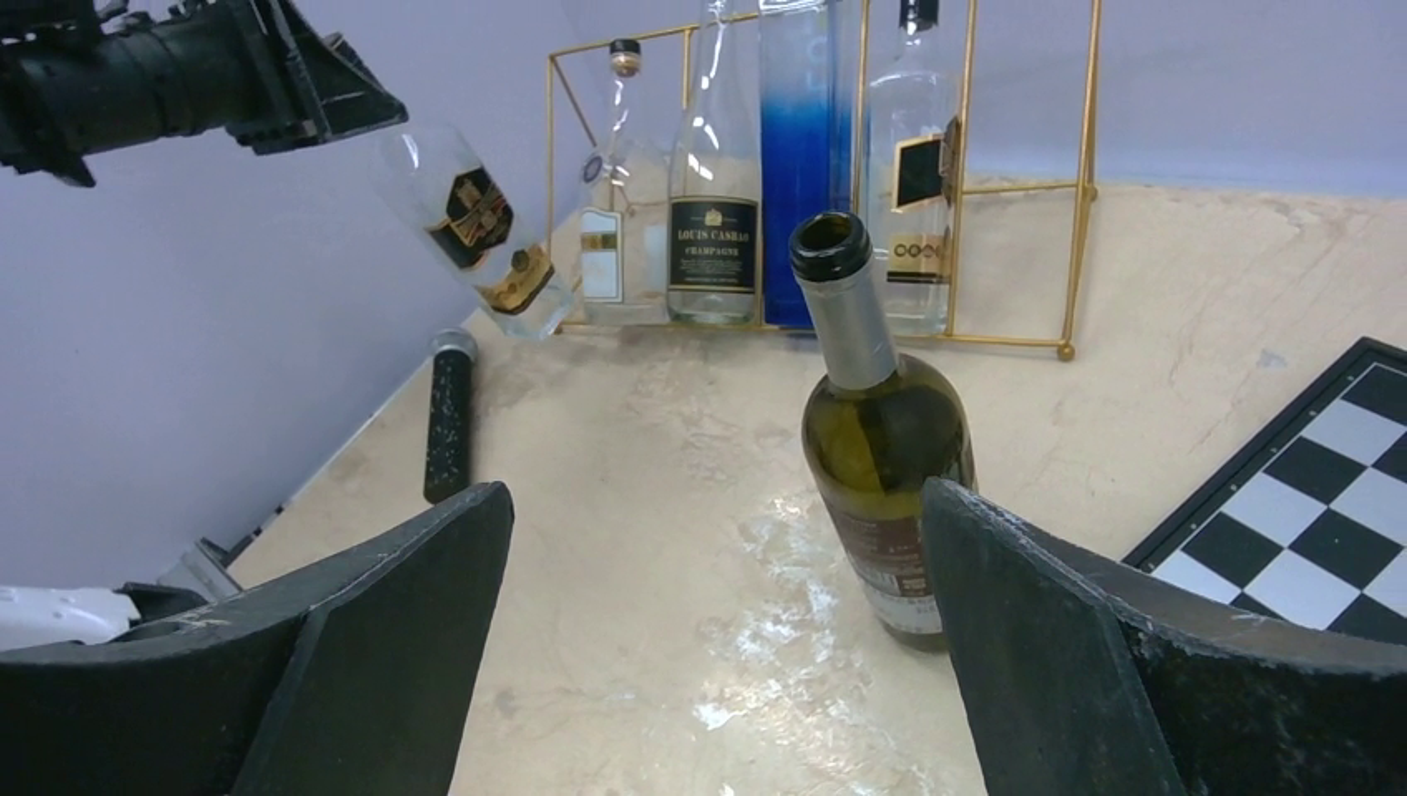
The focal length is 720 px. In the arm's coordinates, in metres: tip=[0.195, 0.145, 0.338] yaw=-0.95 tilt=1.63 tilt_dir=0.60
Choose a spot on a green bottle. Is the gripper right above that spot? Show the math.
Green bottle: at (885, 438)
Going straight down, the gripper lands: below the image
Error right in the image ~ 0.035 m
Error up in the image ~ 0.121 m
Image right, in the arm's axes = (cos(yaw), sin(yaw)) = (cos(-0.95), sin(-0.95)) = (0.582, -0.813)
Image up, in the arm's axes = (-sin(yaw), cos(yaw)) = (0.813, 0.582)
Move = error right * image right + error up * image up = 0.035 * (0.582, -0.813) + 0.121 * (0.813, 0.582) = (0.119, 0.042) m
Goal = tip + move = (0.195, 0.145) + (0.119, 0.042) = (0.314, 0.187) m
Length of the move = sqrt(0.119**2 + 0.042**2) = 0.126 m
Lined up (within 0.02 m)? 0.126 >= 0.02, so no
